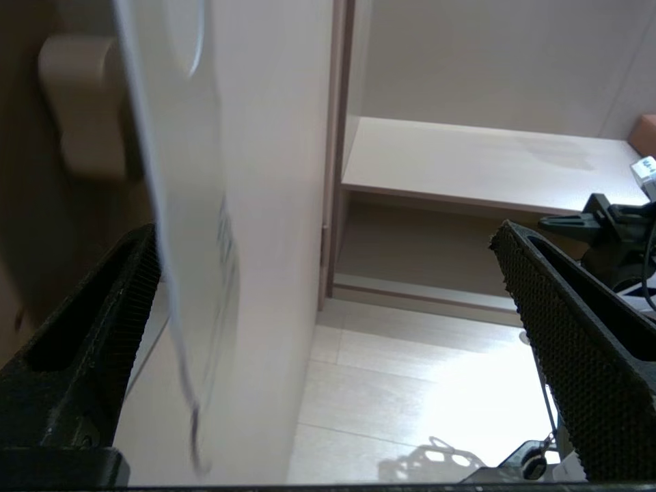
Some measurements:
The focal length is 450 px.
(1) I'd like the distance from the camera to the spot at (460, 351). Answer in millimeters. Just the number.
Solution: 1268
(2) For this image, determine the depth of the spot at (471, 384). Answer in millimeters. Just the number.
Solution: 1189
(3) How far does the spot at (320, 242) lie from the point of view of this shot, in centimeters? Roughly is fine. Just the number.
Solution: 119
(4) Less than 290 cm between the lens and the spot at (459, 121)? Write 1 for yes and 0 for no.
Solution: 1
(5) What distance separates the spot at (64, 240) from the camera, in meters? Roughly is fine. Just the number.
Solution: 0.12
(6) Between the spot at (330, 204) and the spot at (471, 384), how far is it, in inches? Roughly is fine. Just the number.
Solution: 23
